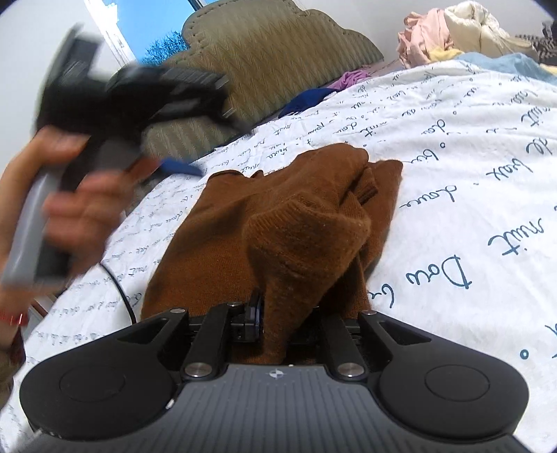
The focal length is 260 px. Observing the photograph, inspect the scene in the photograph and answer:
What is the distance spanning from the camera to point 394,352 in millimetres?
61

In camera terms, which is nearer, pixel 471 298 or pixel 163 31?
pixel 471 298

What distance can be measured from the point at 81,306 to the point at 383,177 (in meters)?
0.511

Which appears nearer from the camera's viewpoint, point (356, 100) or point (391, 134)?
point (391, 134)

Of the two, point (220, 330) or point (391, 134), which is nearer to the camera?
point (220, 330)

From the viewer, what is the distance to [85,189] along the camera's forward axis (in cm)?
13.2

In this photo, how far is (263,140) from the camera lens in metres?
0.549

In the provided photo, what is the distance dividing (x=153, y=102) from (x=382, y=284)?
19.8 centimetres

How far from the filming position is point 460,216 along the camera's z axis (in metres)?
0.142

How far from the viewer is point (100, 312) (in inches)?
12.41

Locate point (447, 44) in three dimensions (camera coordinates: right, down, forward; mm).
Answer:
(544, -593, 514)

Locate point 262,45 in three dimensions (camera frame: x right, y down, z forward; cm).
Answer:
(-7.3, -106.4, 119.1)

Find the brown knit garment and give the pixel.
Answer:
(279, 216)

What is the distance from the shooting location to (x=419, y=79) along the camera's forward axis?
401 mm

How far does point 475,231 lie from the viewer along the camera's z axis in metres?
0.126

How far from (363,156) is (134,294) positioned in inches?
12.51

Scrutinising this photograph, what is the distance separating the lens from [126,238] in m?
0.506

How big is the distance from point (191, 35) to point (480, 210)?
1.438 metres
